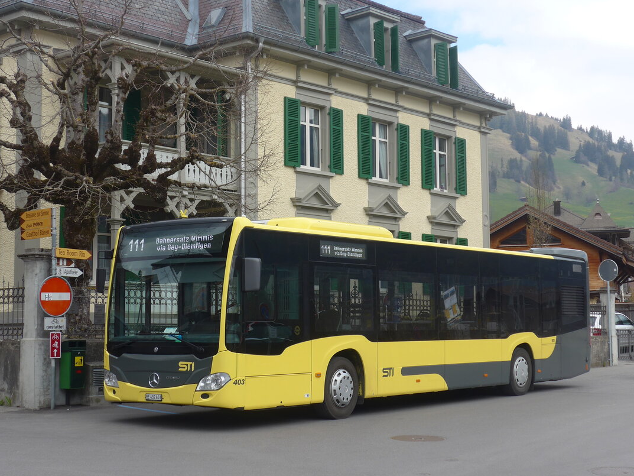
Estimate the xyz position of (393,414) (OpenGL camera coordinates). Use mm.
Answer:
(1229, -2839, -14879)

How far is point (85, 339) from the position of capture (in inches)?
645

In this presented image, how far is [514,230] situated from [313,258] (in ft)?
148

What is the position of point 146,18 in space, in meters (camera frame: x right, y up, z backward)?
(-4.64, 5.97, -25.26)

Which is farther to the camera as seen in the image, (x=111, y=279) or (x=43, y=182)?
(x=43, y=182)

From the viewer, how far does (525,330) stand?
1853 cm

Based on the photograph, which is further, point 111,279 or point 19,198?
point 19,198

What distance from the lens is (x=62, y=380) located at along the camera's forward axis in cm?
1576

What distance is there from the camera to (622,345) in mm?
31028

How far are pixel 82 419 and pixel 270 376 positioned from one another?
3308mm

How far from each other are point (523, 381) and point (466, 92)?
55.0ft

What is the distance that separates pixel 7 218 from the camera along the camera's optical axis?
56.1 ft

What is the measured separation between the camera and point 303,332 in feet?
43.8

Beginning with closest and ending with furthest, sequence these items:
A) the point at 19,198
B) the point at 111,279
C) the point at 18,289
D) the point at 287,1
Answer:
the point at 111,279, the point at 18,289, the point at 19,198, the point at 287,1

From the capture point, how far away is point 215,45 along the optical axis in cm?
2012

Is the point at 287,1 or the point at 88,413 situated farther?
the point at 287,1

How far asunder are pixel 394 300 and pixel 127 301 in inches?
176

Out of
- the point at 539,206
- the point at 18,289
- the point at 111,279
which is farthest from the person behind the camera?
the point at 539,206

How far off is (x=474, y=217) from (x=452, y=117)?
3756 millimetres

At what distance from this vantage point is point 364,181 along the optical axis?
1138 inches

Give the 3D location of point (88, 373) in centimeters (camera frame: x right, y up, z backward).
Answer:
(-397, -235, -1605)

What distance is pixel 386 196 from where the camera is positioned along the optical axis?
1161 inches

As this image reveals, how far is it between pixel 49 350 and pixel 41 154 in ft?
11.8
